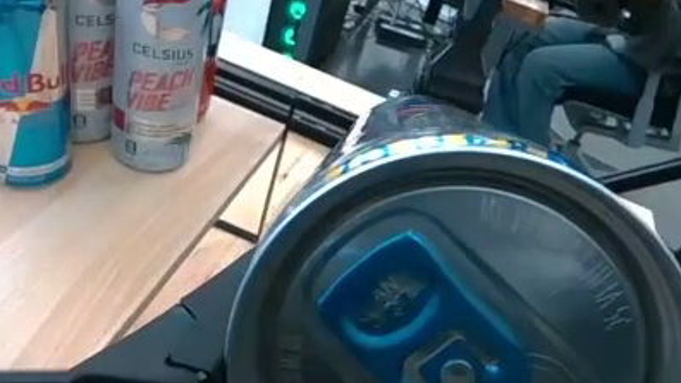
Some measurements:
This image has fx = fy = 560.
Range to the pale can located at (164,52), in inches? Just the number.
13.4
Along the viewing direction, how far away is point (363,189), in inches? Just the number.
2.5
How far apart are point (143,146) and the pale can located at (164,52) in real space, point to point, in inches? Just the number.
3.0
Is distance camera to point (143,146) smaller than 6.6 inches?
No.
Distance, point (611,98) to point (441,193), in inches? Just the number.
83.6
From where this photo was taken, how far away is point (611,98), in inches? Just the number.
76.0
